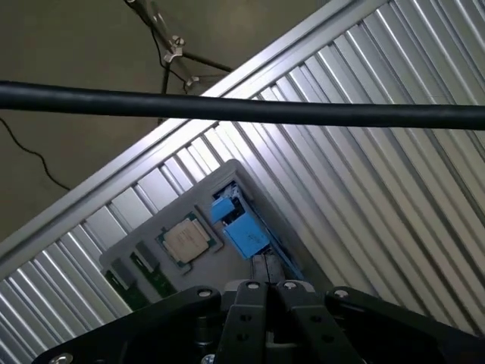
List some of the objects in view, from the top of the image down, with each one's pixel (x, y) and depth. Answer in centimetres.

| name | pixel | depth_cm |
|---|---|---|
| green ram module | [160, 282] | 34.6 |
| green ram module | [132, 296] | 33.9 |

